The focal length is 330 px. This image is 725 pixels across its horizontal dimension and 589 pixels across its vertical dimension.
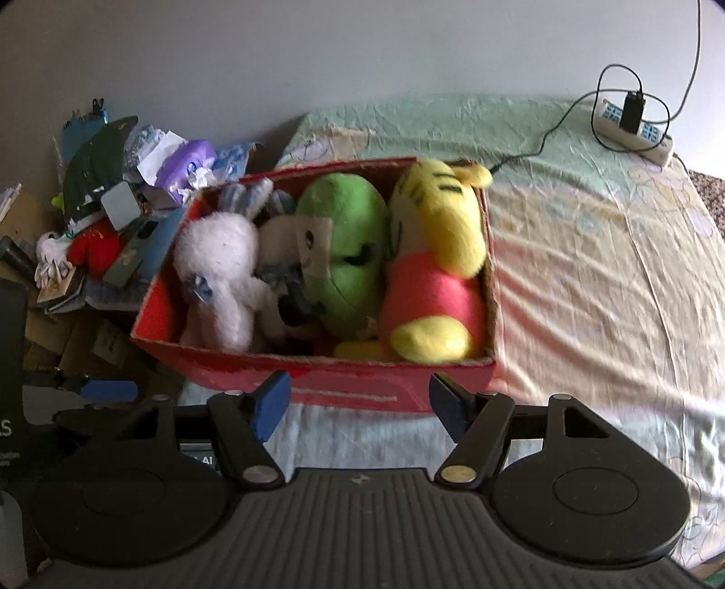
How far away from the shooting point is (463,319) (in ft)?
0.654

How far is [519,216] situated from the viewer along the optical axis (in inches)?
15.27

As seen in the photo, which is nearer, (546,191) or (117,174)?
(546,191)

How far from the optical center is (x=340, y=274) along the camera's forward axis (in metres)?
0.244

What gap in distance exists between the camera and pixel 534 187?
40.9cm

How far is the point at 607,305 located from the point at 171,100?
0.934 m

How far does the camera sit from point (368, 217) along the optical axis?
0.240 meters

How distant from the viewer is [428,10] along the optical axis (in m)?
0.428

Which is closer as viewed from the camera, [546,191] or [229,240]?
[229,240]

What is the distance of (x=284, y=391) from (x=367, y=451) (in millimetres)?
202

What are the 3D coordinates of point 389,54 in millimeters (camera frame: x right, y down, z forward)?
(52, -458, 521)

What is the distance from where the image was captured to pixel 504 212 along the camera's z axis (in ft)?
1.302

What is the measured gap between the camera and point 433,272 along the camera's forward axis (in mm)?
217

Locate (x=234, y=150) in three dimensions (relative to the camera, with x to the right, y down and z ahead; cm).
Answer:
(-27.6, -31.7, 64.6)

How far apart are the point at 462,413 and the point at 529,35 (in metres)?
0.665

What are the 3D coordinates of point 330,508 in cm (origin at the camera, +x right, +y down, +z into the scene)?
(-0.5, 3.5, 4.9)

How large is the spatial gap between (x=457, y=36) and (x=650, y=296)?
52.9 cm

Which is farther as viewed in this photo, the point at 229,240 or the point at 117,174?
the point at 117,174

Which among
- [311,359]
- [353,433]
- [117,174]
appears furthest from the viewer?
[117,174]

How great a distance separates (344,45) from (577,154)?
18.18 inches

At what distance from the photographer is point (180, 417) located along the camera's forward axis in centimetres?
7.9

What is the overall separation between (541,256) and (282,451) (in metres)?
0.348

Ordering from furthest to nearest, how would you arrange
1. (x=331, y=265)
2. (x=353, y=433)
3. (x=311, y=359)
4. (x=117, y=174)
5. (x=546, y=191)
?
(x=117, y=174)
(x=546, y=191)
(x=353, y=433)
(x=331, y=265)
(x=311, y=359)
